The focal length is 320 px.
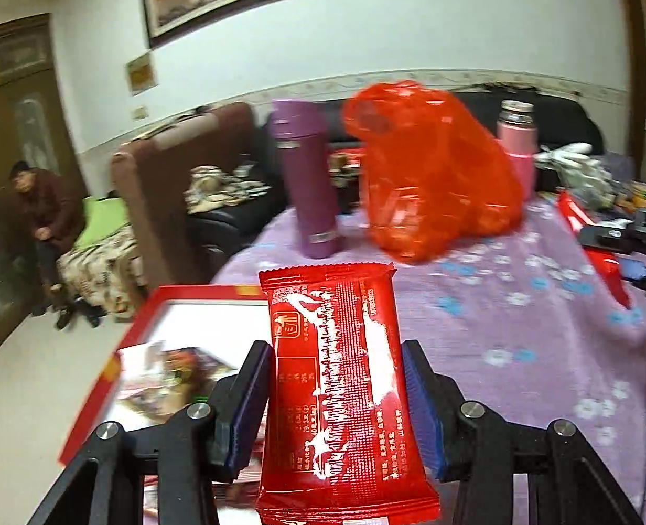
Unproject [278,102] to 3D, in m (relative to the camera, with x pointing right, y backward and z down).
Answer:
(-0.055, -0.354, -0.192)

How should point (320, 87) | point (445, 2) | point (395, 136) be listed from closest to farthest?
1. point (395, 136)
2. point (445, 2)
3. point (320, 87)

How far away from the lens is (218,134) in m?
1.514

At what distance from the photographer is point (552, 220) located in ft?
1.448

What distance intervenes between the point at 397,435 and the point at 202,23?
7.628ft

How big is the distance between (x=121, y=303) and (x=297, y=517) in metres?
1.851

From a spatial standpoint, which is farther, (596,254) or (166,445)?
(596,254)

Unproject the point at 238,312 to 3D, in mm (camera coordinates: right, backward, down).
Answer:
(-99, -366, 58)

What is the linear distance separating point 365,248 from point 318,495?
1.279 feet

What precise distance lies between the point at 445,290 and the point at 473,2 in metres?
1.750

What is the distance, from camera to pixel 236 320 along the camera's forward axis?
1.159 feet

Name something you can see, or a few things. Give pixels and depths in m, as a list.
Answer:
- red snack packet [340, 392]: 0.110 m
- pink flask [518, 146]: 0.463 m
- red box [140, 323]: 0.335 m
- purple flask [307, 182]: 0.405 m
- pictured packet [167, 376]: 0.236 m
- red plastic bag [434, 172]: 0.382 m

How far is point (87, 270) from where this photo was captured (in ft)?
5.018

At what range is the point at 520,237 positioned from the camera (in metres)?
0.407

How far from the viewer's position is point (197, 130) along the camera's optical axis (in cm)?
136.2

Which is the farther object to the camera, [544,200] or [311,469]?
[544,200]

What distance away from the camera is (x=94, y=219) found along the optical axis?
1.825 m

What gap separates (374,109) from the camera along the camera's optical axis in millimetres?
388
